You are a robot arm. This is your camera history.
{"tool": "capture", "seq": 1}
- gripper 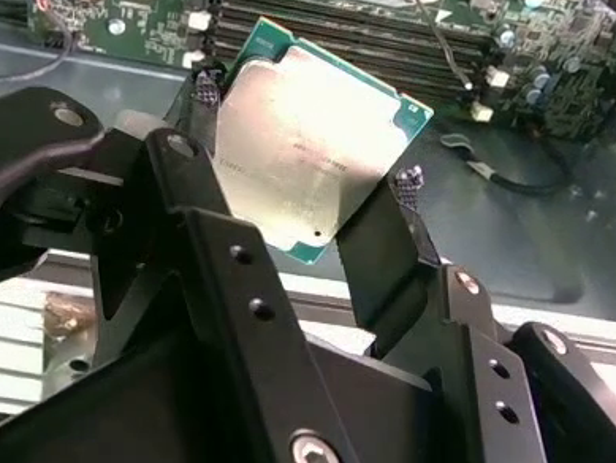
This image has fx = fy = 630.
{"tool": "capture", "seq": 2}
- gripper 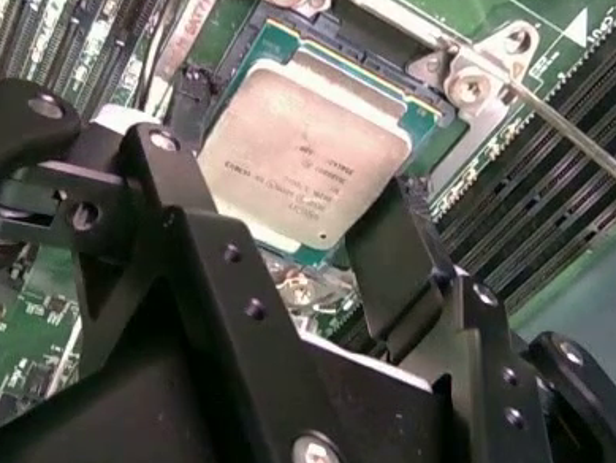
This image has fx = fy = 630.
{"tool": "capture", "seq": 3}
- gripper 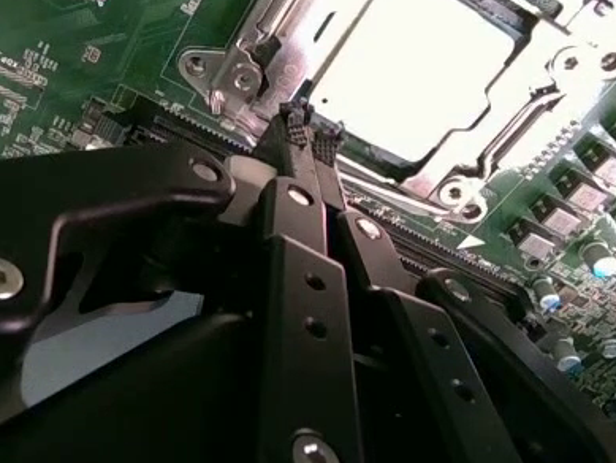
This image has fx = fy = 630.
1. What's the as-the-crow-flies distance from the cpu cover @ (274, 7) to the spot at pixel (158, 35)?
3.2 cm.
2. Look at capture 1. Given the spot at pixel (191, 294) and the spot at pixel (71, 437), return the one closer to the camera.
The spot at pixel (71, 437).
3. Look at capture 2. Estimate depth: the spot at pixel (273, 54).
13.1 cm.
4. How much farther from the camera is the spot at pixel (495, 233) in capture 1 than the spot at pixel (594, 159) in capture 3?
9.4 cm.
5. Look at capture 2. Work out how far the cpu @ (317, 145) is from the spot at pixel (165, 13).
4.4 cm.
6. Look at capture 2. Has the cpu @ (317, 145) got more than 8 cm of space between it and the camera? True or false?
True.
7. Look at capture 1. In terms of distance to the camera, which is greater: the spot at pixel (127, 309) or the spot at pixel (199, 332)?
The spot at pixel (127, 309).
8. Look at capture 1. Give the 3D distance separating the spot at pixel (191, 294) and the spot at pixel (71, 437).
2.7 cm.
